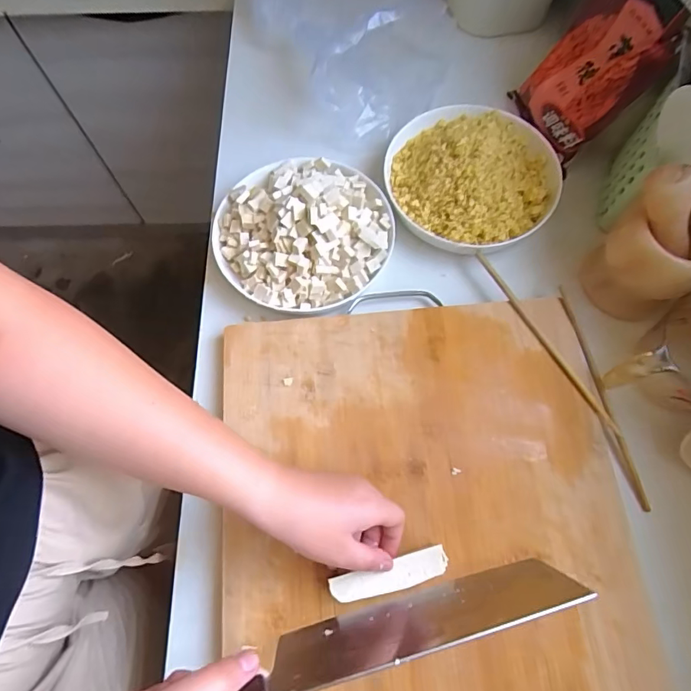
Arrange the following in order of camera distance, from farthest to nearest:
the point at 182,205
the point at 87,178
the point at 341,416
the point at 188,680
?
the point at 182,205 → the point at 87,178 → the point at 341,416 → the point at 188,680

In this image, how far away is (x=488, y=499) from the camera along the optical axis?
429mm

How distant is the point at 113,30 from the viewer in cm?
77.8

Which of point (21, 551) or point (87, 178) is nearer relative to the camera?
point (21, 551)

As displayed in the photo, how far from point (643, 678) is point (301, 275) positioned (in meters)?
0.462

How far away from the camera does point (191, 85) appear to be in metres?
0.892

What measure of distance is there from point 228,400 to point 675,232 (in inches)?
17.49

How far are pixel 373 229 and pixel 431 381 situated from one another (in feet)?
0.583

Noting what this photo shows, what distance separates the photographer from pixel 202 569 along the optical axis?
17.74 inches

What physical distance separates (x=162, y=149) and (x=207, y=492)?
0.960m

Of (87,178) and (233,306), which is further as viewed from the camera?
(87,178)

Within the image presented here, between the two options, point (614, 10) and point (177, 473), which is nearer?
point (177, 473)

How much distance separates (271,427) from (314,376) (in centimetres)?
6.6

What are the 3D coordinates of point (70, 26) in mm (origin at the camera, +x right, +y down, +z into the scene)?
(-455, -527, 772)

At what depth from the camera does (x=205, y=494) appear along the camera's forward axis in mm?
331

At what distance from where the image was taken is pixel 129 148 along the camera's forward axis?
1.040 m

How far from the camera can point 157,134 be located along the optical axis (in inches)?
39.88

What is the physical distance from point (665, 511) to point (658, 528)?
19mm

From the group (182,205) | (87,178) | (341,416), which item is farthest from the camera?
(182,205)

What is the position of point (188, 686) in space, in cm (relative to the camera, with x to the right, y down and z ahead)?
(-8.5, 18.3, 25.0)

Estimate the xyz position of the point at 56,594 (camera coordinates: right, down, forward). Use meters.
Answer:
(-0.196, 0.169, 0.316)

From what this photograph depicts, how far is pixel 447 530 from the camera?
41.8 centimetres

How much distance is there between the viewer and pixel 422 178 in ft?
1.754
